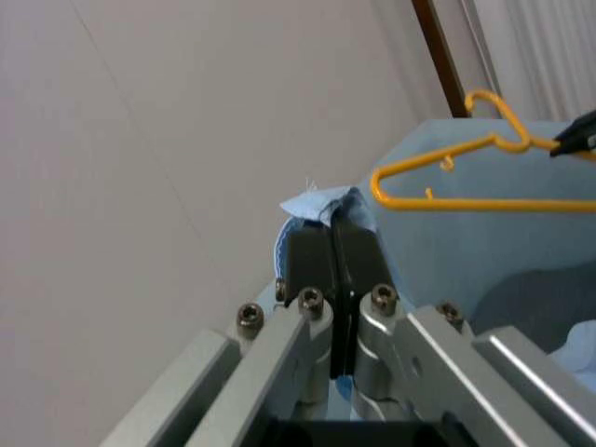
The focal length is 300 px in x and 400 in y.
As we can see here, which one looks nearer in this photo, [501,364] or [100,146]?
[501,364]

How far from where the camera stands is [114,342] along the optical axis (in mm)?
568

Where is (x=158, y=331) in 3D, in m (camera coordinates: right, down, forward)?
(-0.275, 0.163, 0.607)

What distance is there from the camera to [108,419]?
22.22 inches

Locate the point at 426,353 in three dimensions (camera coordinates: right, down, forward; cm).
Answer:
(3.4, 2.5, 7.6)

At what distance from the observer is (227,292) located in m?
0.677

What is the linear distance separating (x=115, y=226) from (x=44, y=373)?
0.712 feet

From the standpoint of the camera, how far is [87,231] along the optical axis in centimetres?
55.1

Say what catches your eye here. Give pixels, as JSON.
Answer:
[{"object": "pinched fabric", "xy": [321, 201]}, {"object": "hanger", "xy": [465, 168]}]

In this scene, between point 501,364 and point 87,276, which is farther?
point 87,276

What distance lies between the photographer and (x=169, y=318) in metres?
0.616

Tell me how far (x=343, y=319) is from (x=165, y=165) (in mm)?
600

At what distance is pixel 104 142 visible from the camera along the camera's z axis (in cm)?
56.9

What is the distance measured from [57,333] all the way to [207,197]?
324 millimetres

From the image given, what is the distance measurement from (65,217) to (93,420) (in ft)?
0.927

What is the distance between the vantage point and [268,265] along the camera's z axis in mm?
738

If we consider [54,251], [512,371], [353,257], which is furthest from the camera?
[54,251]

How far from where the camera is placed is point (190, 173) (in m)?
0.648
